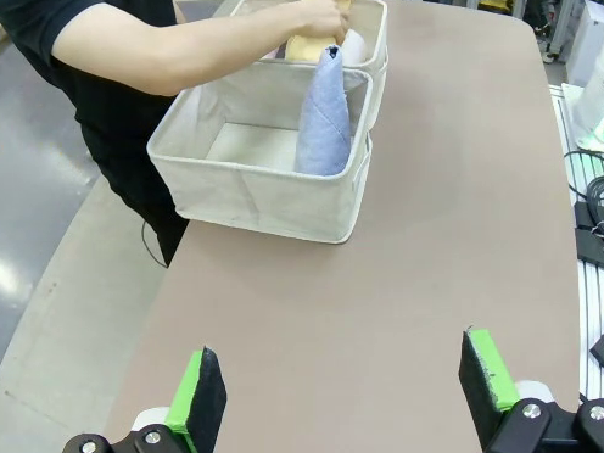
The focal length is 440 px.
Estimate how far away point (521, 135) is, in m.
0.712
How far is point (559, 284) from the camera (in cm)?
55.2
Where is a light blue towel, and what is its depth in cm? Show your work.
Position in the image: (324, 126)
Endpoints: (302, 108), (349, 113)
Size in the image = √((349 − 302)² + (113 − 108)²) = 47 px
True size ≈ 6.6 cm
Depth = focal length × true size ÷ size in the image = 440 × 6.6 ÷ 47 = 61.8 cm
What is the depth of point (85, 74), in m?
0.639
